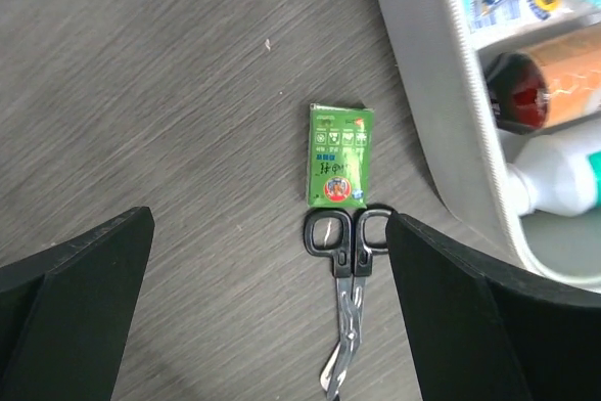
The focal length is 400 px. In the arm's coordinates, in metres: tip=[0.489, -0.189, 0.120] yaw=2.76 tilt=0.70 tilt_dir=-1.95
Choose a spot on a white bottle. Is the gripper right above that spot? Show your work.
White bottle: pixel (554, 175)
Spot straight below the gripper: (270, 170)
Error right in the image ≈ 0.145 m
Error up in the image ≈ 0.007 m
Image right, in the arm's axes = (cos(yaw), sin(yaw)) = (cos(2.76), sin(2.76)) = (-0.928, 0.372)
Image up, in the arm's axes = (-sin(yaw), cos(yaw)) = (-0.372, -0.928)
Move = error right * image right + error up * image up = 0.145 * (-0.928, 0.372) + 0.007 * (-0.372, -0.928) = (-0.137, 0.047) m
Target = tip + move = (0.489, -0.189) + (-0.137, 0.047) = (0.352, -0.142) m
Length of the move = sqrt((-0.137)^2 + 0.047^2) = 0.145 m
Lined up (within 0.02 m)? 0.145 >= 0.02, so no
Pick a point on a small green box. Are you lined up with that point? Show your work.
Small green box: pixel (340, 131)
Spot straight below the gripper: (270, 170)
Error right in the image ≈ 0.039 m
Error up in the image ≈ 0.026 m
Image right, in the arm's axes = (cos(yaw), sin(yaw)) = (cos(2.76), sin(2.76)) = (-0.928, 0.372)
Image up, in the arm's axes = (-sin(yaw), cos(yaw)) = (-0.372, -0.928)
Move = error right * image right + error up * image up = 0.039 * (-0.928, 0.372) + 0.026 * (-0.372, -0.928) = (-0.046, -0.010) m
Target = tip + move = (0.489, -0.189) + (-0.046, -0.010) = (0.443, -0.199) m
Length of the move = sqrt((-0.046)^2 + (-0.010)^2) = 0.047 m
Lined up (within 0.02 m)? 0.047 >= 0.02, so no
